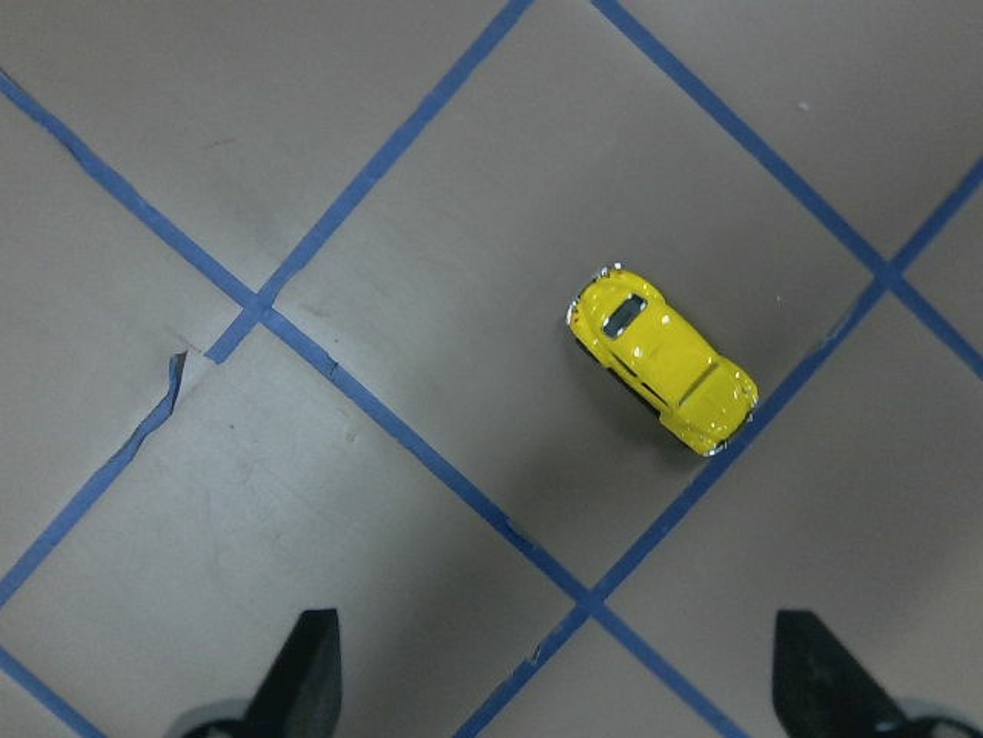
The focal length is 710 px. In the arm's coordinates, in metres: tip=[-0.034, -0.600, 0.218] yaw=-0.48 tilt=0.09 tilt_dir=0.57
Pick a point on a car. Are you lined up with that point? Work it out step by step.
Car: pixel (622, 322)
Going straight down, the gripper lands at: (502, 463)
Gap right in the picture ≈ 0.061 m
Gap up in the picture ≈ 0.076 m
Picture right, in the arm's axes = (cos(yaw), sin(yaw)) = (cos(-0.48), sin(-0.48)) = (0.887, -0.462)
Picture up, in the arm's axes = (-sin(yaw), cos(yaw)) = (0.462, 0.887)
Move = gap right * picture right + gap up * picture up = 0.061 * (0.887, -0.462) + 0.076 * (0.462, 0.887) = (0.089, 0.039) m
New position = tip + move = (-0.034, -0.600) + (0.089, 0.039) = (0.055, -0.561) m
Length of the move = sqrt(0.089^2 + 0.039^2) = 0.097 m
Lined up (within 0.02 m)? 0.097 >= 0.02, so no
